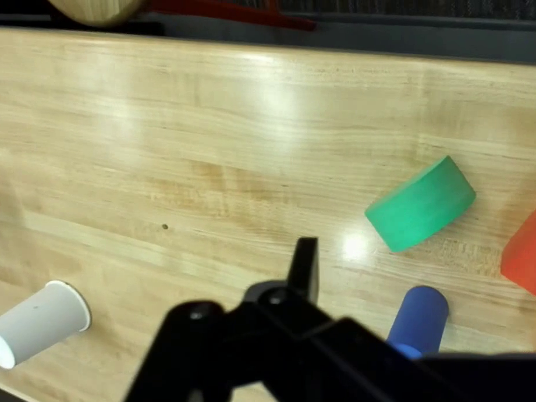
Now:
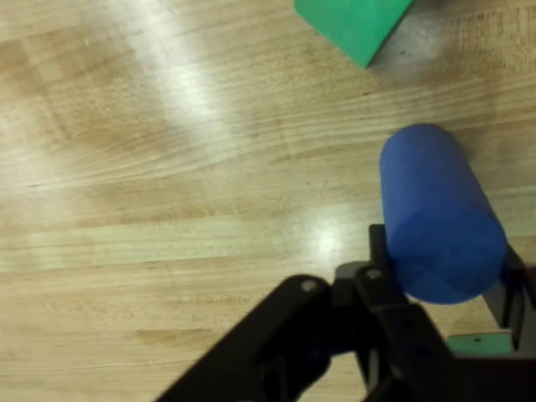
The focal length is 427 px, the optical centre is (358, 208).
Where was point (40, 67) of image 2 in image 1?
[227, 180]
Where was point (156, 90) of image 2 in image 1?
[283, 212]
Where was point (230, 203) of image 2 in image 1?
hidden
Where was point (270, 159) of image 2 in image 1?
[331, 264]
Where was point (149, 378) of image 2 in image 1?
hidden
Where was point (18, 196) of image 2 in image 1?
[186, 232]
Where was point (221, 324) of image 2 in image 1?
hidden
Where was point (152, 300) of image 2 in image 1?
hidden
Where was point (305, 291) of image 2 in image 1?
on the gripper
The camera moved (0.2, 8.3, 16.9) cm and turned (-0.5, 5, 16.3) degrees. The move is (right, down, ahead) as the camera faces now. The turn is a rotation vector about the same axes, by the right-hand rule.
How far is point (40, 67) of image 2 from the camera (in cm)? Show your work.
Same point in image 1: (227, 180)
Lens distortion: small
With the camera's turn undone = (227, 180) rotated by (0.5, -5, -16.3) degrees = (182, 220)
Disparity in y = 220 - 67 = 153 px
Pixels from centre = 220 - 208 = 12 px
Depth = (focal length * move down - pixels from centre * move ahead) / disparity = (427 * 8.3 - 12 * 16.9) / 153 = (3544.1 - 202.8) / 153 = 3341.3 / 153 = 21.8 cm
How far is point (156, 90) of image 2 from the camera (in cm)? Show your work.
Same point in image 1: (283, 212)
Lens distortion: small
With the camera's turn undone = (283, 212) rotated by (0.5, -5, -16.3) degrees = (248, 235)
Disparity in y = 235 - 90 = 145 px
Pixels from centre = 235 - 208 = 27 px
Depth = (focal length * move down - pixels from centre * move ahead) / disparity = (427 * 8.3 - 27 * 16.9) / 145 = (3544.1 - 456.3) / 145 = 3087.8 / 145 = 21.3 cm
